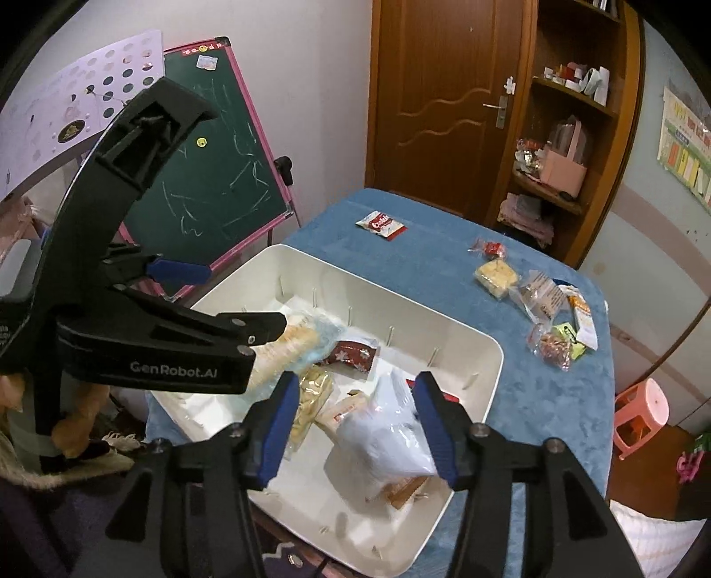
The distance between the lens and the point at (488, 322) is 14.7 inches.
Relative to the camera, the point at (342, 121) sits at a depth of 48.8 inches.
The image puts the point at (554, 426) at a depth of 10.1 inches.
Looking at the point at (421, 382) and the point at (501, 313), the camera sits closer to the point at (421, 382).
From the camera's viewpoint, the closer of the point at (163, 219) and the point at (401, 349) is the point at (401, 349).
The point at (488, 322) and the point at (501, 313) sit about 1.4 inches from each other.
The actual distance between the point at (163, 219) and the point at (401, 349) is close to 24.6 inches.
